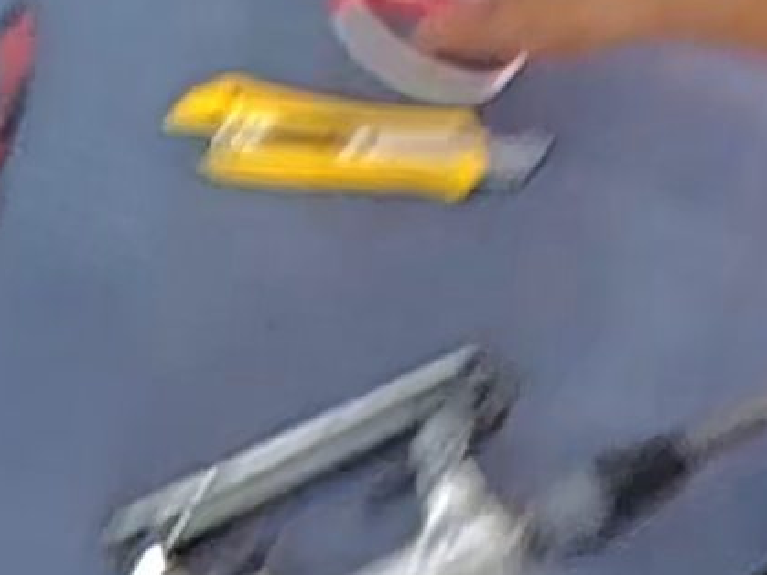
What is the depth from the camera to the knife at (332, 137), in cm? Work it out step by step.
Edge pixels: (164, 118), (533, 174)
Physical span parallel to the image plane ≈ 16.9 cm
Apparent span = √((533 - 164)² + (174 - 118)²) = 373 px
Focal length ≈ 1450 px
Distance = focal length · physical span / apparent span = 1450 · 16.9 / 373 = 65.7 cm
